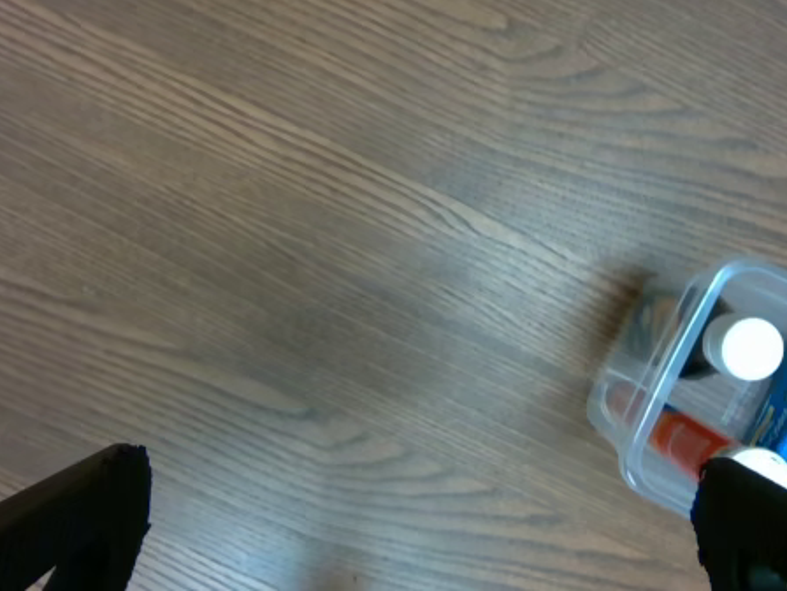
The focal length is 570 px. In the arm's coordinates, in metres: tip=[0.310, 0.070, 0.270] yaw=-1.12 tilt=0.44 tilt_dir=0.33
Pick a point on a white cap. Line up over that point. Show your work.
White cap: pixel (743, 343)
Going straight down, the gripper lands at: (395, 321)
Error right in the image ≈ 0.161 m
Error up in the image ≈ 0.001 m
Image right, in the arm's axes = (cos(yaw), sin(yaw)) = (cos(-1.12), sin(-1.12)) = (0.436, -0.900)
Image up, in the arm's axes = (-sin(yaw), cos(yaw)) = (0.900, 0.436)
Move = error right × image right + error up × image up = 0.161 × (0.436, -0.900) + 0.001 × (0.900, 0.436) = (0.071, -0.144) m
Target = tip + move = (0.310, 0.070) + (0.071, -0.144) = (0.381, -0.074) m
Distance to move = √(0.071² + (-0.144)²) = 0.161 m
Lined up before the move (within 0.02 m)? 0.161 ≥ 0.02, so no
